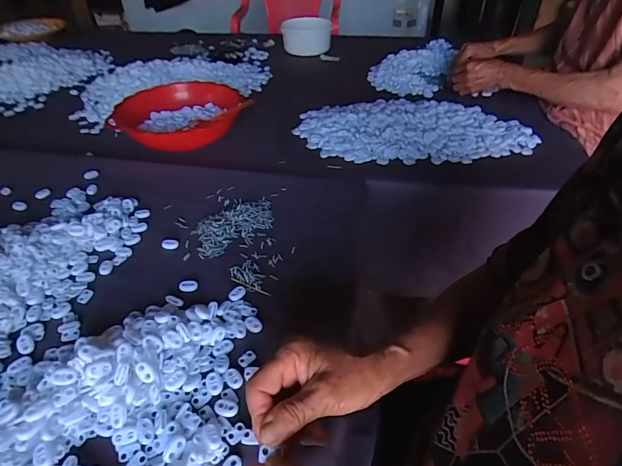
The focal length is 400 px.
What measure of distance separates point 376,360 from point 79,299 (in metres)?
0.373

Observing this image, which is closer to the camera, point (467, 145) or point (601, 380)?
point (601, 380)

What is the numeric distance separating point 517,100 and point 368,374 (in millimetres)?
784

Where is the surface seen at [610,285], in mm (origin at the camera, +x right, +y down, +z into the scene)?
(152, 27, 200)

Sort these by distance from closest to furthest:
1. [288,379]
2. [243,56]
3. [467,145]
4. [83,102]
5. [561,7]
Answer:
1. [288,379]
2. [467,145]
3. [83,102]
4. [243,56]
5. [561,7]

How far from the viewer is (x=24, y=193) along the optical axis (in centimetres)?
64.4

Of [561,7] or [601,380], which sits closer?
[601,380]

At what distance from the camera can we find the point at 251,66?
43.10 inches

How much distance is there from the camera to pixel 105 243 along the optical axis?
54.1 centimetres

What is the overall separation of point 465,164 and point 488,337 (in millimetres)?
520

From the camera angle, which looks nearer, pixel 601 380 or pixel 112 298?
pixel 601 380

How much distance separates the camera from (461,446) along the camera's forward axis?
0.898 ft

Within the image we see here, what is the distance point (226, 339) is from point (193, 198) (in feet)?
0.958

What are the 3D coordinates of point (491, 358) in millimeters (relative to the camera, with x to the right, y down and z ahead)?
(117, 82, 257)

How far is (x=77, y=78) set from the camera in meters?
1.057

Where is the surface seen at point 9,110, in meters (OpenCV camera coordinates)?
(-0.709, -0.289, 0.929)

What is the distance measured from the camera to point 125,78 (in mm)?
969

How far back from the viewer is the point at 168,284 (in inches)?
19.16

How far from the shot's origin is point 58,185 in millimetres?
660

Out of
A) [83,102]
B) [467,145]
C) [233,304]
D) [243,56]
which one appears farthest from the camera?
[243,56]

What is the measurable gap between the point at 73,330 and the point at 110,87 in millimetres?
746

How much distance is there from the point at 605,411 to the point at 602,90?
737 mm

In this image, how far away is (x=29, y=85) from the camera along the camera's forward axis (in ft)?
3.281
